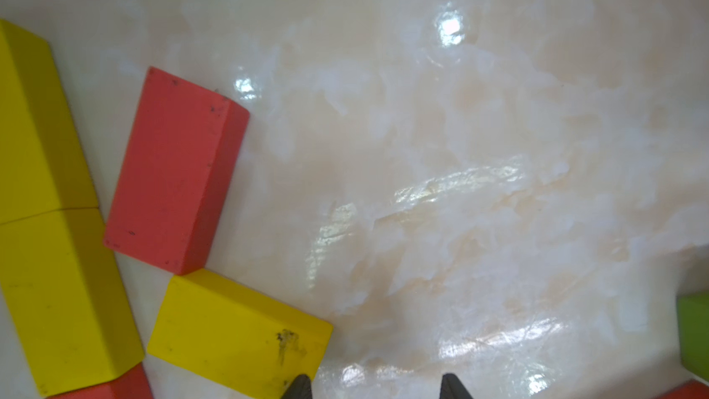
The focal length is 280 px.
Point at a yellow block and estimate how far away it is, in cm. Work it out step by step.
Location: (227, 333)
Opposite edges: (162, 305), (316, 371)
Size in the image = √((316 - 162)² + (371 - 305)²) = 168 px
True size ≈ 6.1 cm
Depth = focal length × true size / size in the image = 280 × 6.1 / 168 = 10.2 cm
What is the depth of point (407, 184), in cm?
11.1
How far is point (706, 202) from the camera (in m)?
0.111
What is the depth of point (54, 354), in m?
0.105
